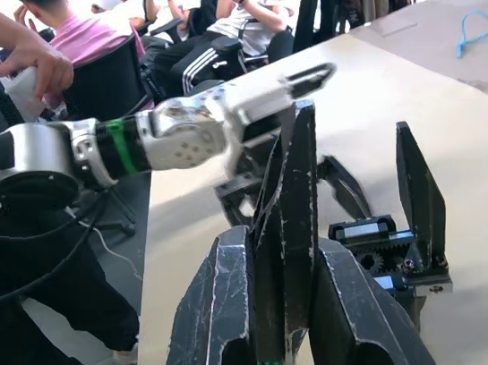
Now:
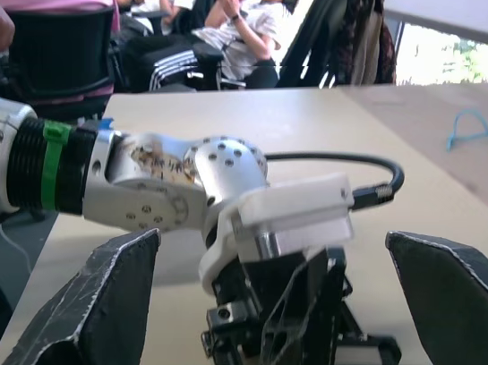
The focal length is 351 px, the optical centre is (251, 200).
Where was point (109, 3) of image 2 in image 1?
[129, 32]
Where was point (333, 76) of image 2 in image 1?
[346, 21]
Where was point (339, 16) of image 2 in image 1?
out of view
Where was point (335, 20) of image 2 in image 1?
out of view
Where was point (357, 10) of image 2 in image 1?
out of view
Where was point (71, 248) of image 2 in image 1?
[165, 229]
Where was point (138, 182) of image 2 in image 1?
moved
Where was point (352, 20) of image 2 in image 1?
out of view
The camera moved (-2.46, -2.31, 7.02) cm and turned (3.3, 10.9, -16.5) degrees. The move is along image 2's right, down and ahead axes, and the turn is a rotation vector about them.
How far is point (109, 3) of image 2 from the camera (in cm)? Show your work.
In image 1: (129, 32)
Lens distortion: small
Corrected for the turn = (129, 32) rotated by (-3.3, -10.9, 16.5) degrees = (108, 6)
Shift in y = 6 - 3 = 3 px, too small to triangulate
Depth by eye ≈ 137.4 cm
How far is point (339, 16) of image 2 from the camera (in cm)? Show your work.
In image 1: out of view, so can't triangulate
Depth by eye ≈ 86.1 cm
